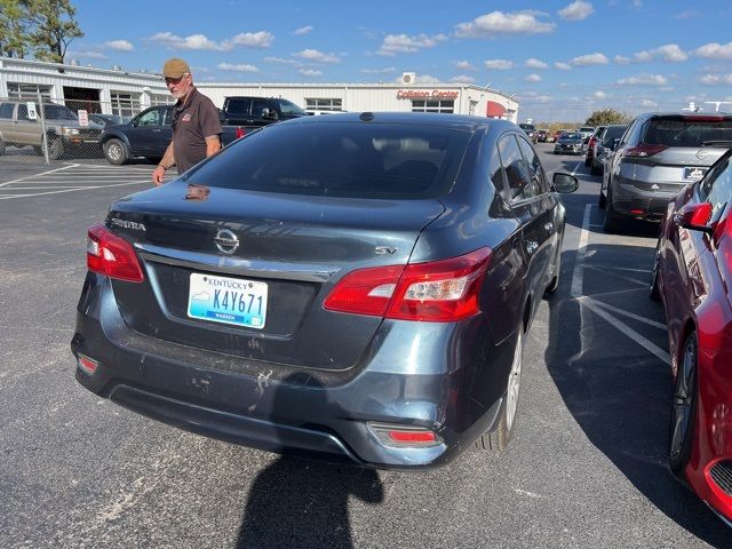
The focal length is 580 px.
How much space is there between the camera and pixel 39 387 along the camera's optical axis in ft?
11.2

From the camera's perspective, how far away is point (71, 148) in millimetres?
18062

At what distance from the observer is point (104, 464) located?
2678mm

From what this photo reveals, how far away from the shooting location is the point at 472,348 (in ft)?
6.99

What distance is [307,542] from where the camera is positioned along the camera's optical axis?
222 centimetres

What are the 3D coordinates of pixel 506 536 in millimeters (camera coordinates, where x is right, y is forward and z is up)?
(545, 2271, -1022)

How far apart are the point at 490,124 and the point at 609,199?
600 cm

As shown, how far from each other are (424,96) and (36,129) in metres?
34.9

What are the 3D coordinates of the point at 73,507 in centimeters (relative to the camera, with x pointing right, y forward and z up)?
(-119, 238, -95)

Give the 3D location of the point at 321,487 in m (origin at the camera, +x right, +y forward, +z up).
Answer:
(-0.19, 2.56, -0.94)

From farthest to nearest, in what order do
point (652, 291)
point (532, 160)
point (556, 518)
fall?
point (652, 291) → point (532, 160) → point (556, 518)

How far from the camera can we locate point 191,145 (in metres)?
5.29

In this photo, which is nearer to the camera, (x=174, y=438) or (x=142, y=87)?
(x=174, y=438)

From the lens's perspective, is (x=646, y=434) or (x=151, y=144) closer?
(x=646, y=434)

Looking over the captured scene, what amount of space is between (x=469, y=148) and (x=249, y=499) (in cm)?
189

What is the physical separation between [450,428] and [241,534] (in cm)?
92

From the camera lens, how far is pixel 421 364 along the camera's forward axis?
2.01 metres

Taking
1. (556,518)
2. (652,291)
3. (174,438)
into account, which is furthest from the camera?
(652,291)

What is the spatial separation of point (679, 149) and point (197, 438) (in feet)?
22.6

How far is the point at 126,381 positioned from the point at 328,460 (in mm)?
909

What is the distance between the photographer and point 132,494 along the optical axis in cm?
248

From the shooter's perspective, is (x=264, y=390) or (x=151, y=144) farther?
(x=151, y=144)

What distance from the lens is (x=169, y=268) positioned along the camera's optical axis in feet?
7.49
